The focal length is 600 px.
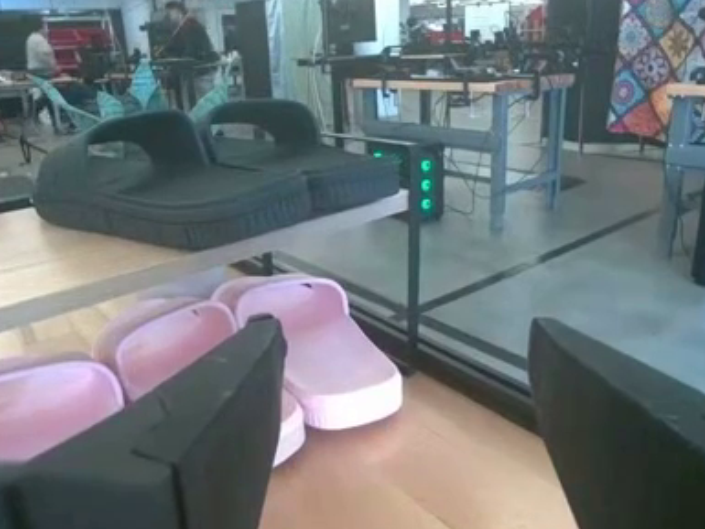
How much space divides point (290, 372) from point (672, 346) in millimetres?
2126

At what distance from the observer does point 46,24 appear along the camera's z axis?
421.0 cm

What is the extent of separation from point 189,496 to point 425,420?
0.37m

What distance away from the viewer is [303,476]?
0.36m

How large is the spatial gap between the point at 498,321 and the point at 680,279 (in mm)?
957

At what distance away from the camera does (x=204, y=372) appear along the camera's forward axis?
8.1cm

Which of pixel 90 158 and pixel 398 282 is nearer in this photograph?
pixel 90 158

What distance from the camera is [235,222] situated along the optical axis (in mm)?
323

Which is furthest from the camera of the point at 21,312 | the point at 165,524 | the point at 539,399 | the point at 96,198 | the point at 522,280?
the point at 522,280

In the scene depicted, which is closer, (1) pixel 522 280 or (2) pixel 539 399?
(2) pixel 539 399

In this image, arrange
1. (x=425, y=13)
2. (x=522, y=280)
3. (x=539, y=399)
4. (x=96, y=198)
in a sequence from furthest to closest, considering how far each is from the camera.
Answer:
(x=425, y=13) > (x=522, y=280) > (x=96, y=198) > (x=539, y=399)

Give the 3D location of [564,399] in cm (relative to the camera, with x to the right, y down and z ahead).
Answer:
(3.2, 2.1, 9.0)

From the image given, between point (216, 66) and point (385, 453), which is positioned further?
point (216, 66)

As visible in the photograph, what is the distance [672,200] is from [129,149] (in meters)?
3.10

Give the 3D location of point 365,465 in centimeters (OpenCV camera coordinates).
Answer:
(0.8, 12.6, 37.2)

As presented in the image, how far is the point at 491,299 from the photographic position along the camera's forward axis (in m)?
2.61

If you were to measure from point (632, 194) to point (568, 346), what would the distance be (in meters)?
4.42

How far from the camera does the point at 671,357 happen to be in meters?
2.09

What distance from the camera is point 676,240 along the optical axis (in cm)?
307.6

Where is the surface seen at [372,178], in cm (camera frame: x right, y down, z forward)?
(1.3, -5.5, 37.6)

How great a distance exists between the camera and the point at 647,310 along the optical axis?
244.8 cm

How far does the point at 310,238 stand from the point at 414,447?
15.3cm

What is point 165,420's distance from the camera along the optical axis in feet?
0.22
